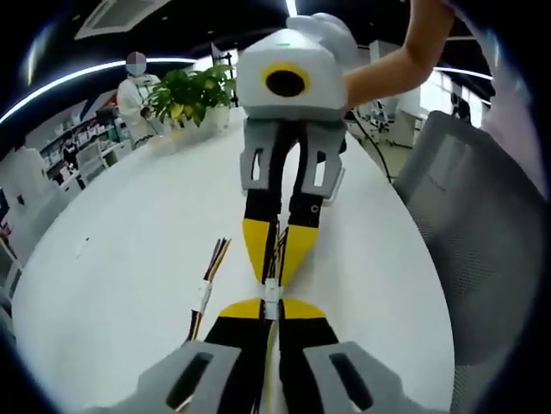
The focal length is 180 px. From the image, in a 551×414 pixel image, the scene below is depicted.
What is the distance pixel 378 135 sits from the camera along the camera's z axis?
2.976 m

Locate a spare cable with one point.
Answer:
(205,293)

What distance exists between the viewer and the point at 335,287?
0.152m

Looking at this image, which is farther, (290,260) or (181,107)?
(181,107)

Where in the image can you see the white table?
[112, 250]

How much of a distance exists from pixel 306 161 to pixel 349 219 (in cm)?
12.8

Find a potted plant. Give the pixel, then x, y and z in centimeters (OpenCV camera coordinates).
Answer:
(194, 93), at (-28.1, -42.0, 48.6)

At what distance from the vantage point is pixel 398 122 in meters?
2.660

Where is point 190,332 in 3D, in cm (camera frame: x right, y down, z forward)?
(-7.4, 10.4, 12.3)

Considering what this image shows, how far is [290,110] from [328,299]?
156 mm

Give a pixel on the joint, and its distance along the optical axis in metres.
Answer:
(270, 293), 0.123 metres

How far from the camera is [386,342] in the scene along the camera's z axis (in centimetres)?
10.0

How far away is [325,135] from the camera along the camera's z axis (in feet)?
0.406

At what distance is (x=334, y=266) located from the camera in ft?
0.558

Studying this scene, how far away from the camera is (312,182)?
0.409 ft

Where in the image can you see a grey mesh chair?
(482,224)

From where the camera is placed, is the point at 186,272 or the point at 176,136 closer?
the point at 186,272

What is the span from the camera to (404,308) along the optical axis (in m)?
0.120

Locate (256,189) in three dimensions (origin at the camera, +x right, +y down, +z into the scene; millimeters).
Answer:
(-13, -18, 130)

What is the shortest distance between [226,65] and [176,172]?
0.459 meters

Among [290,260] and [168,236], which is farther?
[168,236]

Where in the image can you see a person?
(133, 99)

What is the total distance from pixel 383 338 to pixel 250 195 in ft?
0.533
